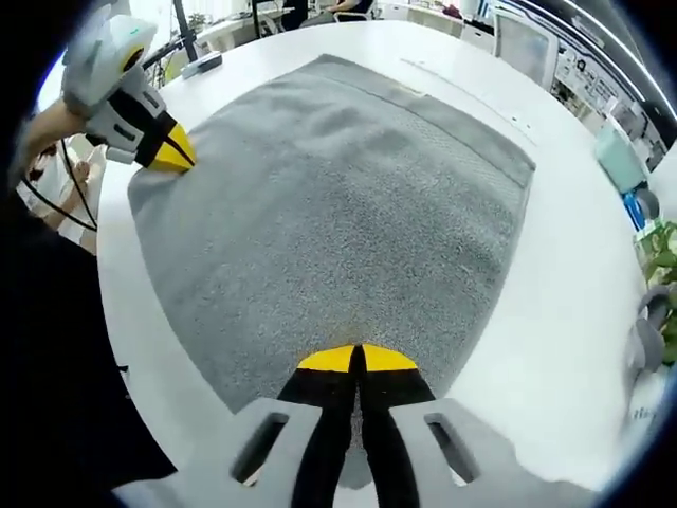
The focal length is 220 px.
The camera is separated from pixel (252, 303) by 0.124 meters.
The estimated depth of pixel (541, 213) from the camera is 0.166 meters.
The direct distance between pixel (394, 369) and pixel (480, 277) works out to 0.092 meters.
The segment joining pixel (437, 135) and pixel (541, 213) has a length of 0.136 meters.
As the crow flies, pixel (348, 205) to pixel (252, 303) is 0.090 meters.
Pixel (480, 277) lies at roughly 0.133 meters from the camera.
